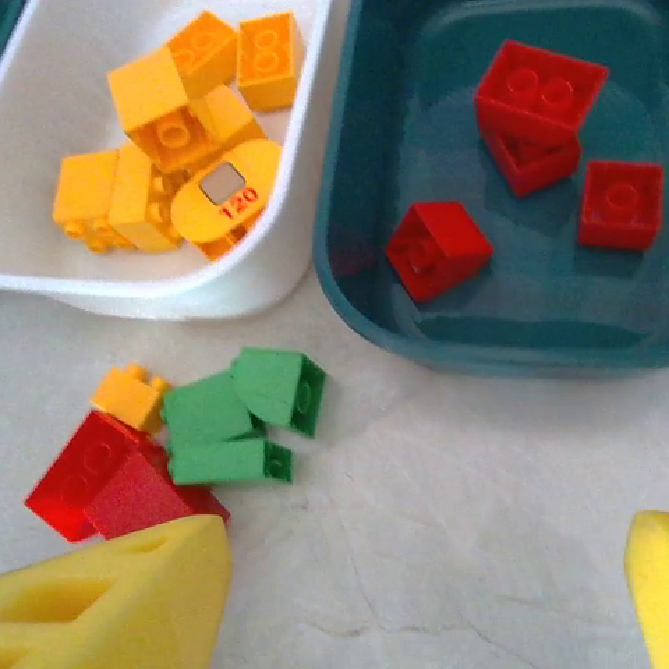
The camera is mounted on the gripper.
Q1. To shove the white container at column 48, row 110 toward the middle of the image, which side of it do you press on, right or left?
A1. left

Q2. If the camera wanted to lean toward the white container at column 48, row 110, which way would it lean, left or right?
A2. left

